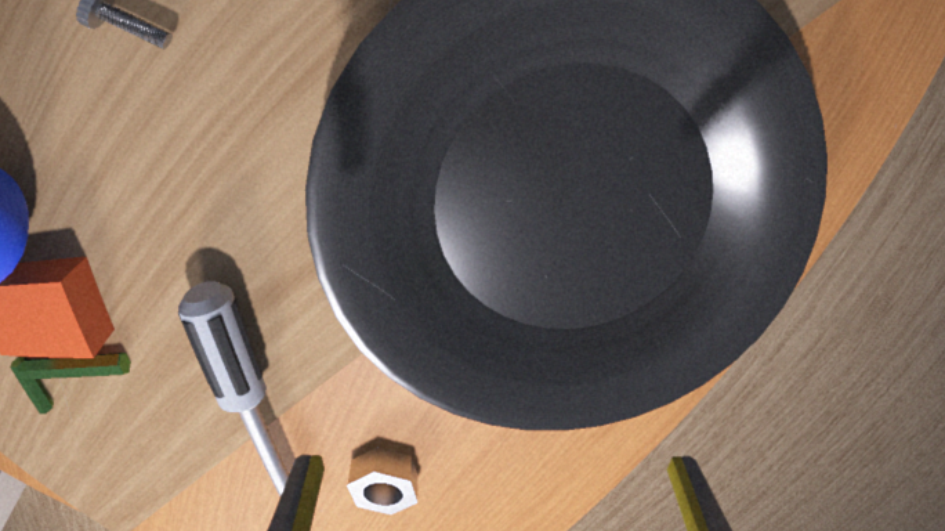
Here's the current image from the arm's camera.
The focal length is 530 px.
- After going 16 centimeters forward, am I still short of the plate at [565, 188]? Answer yes or no.
- no
- left/right + up/down from the gripper's centerline to the nut
- 3.8 centimeters to the left and 7.8 centimeters down
- What forward advance puts the fingertips level with the nut?
- approximately 6.3 centimeters
- In gripper coordinates, how is the block at [46, 310] offset from the fingertips?
- 15.1 centimeters to the left, 0.3 centimeters up and 5.1 centimeters forward
- gripper-frame offset to the bolt at [104, 10]?
- 10.3 centimeters to the left, 9.2 centimeters up and 6.0 centimeters forward
- Which way should you move, and how far in each direction, so you point directly at the plate?
- 2.1 centimeters to the right and 3.2 centimeters up
- How far does the screwdriver lie from the point of view of this shot?
- approximately 15.3 centimeters
